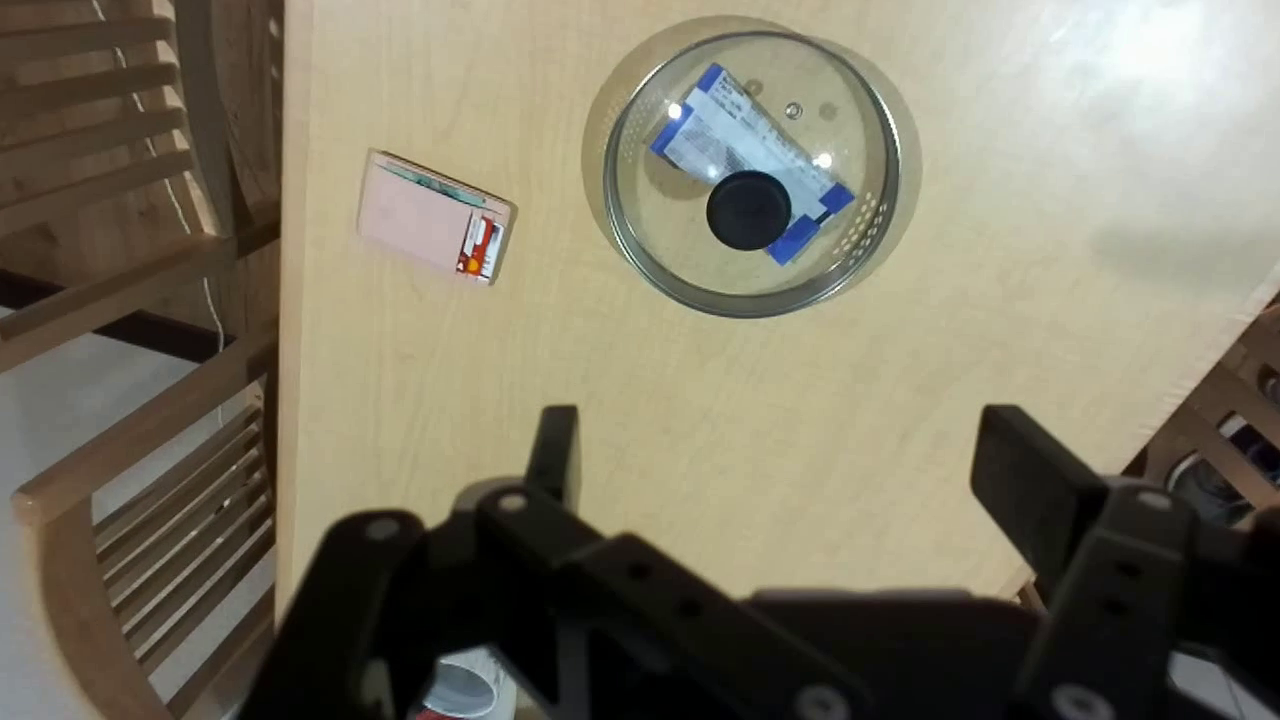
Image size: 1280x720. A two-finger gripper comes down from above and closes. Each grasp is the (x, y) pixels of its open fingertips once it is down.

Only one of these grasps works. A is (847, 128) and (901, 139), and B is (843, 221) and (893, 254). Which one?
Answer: B

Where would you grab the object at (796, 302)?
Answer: [[827, 240], [873, 279]]

